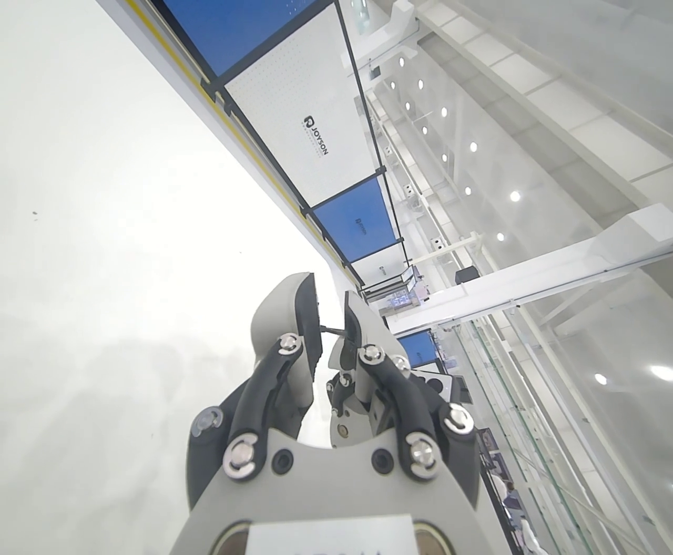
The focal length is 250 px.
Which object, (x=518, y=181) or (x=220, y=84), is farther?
(x=518, y=181)

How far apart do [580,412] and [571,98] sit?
4914mm

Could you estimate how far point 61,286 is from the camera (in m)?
0.15

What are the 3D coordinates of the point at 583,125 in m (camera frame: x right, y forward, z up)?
(3.245, 2.943, 2.169)

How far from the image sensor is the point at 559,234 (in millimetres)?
3779

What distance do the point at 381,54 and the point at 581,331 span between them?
22.497 feet

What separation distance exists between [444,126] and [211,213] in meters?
6.85

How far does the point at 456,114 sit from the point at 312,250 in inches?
247.77

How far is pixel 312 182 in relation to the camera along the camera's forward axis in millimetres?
2495

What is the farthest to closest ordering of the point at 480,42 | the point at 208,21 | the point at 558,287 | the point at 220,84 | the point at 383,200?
the point at 480,42, the point at 558,287, the point at 383,200, the point at 220,84, the point at 208,21

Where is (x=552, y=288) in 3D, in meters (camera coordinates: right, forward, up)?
(3.155, 3.372, 0.066)

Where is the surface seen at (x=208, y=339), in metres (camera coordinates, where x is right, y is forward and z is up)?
(-0.127, 0.240, -0.048)

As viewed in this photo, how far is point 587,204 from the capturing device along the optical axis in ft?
11.01

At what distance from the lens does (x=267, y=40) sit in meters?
1.56

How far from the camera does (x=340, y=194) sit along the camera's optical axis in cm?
267.5

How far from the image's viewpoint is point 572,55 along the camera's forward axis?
2871 millimetres

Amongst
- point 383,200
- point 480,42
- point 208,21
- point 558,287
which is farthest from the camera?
point 480,42

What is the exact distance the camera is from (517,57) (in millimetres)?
3608

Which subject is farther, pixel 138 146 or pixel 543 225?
pixel 543 225

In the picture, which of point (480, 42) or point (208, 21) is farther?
point (480, 42)

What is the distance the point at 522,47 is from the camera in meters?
3.48

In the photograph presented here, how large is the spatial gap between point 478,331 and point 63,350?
6305 millimetres

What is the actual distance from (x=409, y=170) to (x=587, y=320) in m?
4.88
